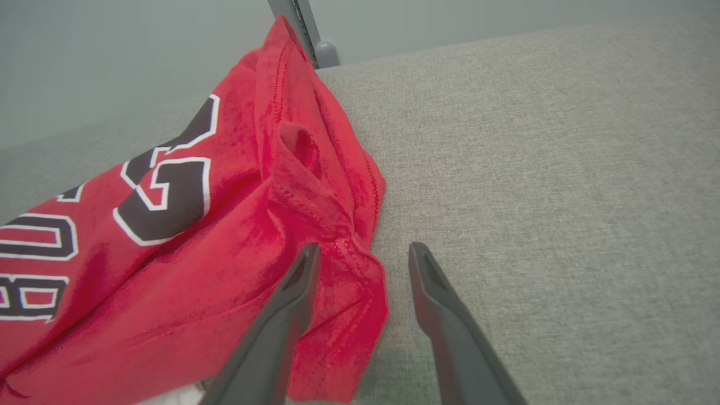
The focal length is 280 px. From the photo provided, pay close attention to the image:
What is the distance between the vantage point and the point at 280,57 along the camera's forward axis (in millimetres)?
163

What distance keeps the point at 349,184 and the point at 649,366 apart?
0.14 meters

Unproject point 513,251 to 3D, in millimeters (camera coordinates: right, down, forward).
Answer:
(69, 12, 125)

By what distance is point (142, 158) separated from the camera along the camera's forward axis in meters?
0.16

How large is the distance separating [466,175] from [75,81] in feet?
2.71

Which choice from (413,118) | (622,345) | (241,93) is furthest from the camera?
(413,118)

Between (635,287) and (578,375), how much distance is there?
4.5 centimetres

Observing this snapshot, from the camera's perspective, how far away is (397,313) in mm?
120

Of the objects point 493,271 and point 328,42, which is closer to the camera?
point 493,271

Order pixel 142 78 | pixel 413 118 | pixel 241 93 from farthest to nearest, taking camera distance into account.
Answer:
1. pixel 142 78
2. pixel 413 118
3. pixel 241 93

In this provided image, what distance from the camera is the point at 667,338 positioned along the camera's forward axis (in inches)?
3.87

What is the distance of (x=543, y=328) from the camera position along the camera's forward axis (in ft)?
0.35

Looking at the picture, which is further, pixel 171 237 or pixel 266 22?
pixel 266 22

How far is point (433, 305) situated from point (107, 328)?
0.474 ft

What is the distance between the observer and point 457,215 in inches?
5.44

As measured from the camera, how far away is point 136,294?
0.416 feet

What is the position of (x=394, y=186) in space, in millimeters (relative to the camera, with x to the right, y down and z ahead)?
(18, -21, 154)

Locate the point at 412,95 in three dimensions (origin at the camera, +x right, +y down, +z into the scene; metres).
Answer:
(0.037, -0.092, 0.195)

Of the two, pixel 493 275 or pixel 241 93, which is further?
pixel 241 93

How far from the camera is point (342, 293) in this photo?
0.12m

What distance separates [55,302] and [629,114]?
0.32 metres

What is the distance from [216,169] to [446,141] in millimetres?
127

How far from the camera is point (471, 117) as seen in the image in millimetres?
172
